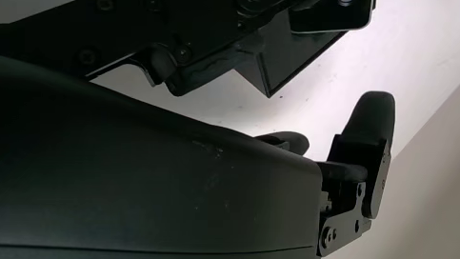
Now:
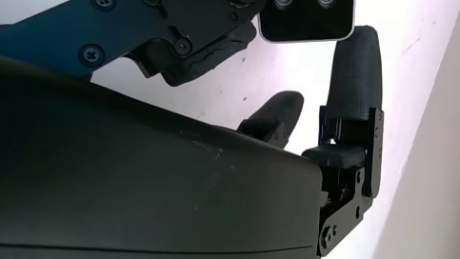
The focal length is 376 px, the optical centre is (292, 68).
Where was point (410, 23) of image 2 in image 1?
[455, 40]
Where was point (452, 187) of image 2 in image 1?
[425, 189]
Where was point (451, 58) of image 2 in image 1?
out of view
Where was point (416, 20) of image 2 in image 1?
out of view
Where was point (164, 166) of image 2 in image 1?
on the gripper
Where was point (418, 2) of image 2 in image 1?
out of view
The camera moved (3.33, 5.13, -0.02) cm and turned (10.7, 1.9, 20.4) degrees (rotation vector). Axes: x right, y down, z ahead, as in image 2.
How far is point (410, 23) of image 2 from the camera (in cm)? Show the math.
Same point in image 1: (455, 40)
Lens distortion: small
Corrected for the turn = (455, 40) rotated by (-10.7, -1.9, -20.4) degrees = (432, 57)
Parallax in y = 57 − 23 = 34 px
Pixels from centre = 57 − 68 = -11 px
Depth = (focal length × move down − pixels from centre × move ahead) ÷ parallax = (376 × 5.13 − (-11) × (-0.02)) ÷ 34 = (1928.88 − 0.22) ÷ 34 = 1928.66 ÷ 34 = 56.7 cm
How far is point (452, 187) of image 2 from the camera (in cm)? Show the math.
Same point in image 1: (425, 189)
Lens distortion: small
Corrected for the turn = (425, 189) rotated by (-10.7, -1.9, -20.4) degrees = (468, 212)
Parallax in y = 212 − 187 = 25 px
Pixels from centre = 212 − 68 = 144 px
Depth = (focal length × move down − pixels from centre × move ahead) ÷ parallax = (376 × 5.13 − 144 × (-0.02)) ÷ 25 = (1928.88 − (-2.88)) ÷ 25 = 1931.76 ÷ 25 = 77.3 cm
